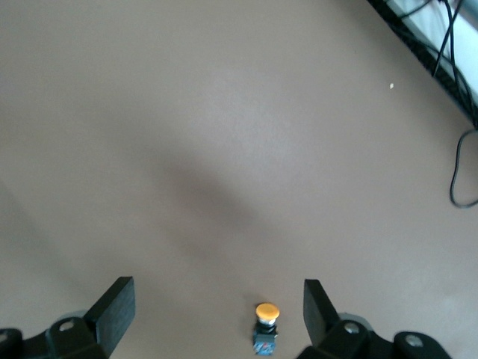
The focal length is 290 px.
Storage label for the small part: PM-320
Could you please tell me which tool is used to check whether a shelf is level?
A spirit level

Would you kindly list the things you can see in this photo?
There are two black gripper fingers, a small object with an orange top and a blue base, some dark cables, and a plain pale surface.

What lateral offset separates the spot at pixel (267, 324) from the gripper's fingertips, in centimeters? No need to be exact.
right by 6

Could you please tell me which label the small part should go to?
PM-320

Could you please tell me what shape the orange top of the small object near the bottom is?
Round, like a disc

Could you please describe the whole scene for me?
The view looks onto a mostly bare, pale grey-beige surface with soft shadows across it. Two black gripper fingers reach in from the bottom corners, with a small orange-topped object between them. Dark cables and a bright white area with a black edge appear at the upper right.

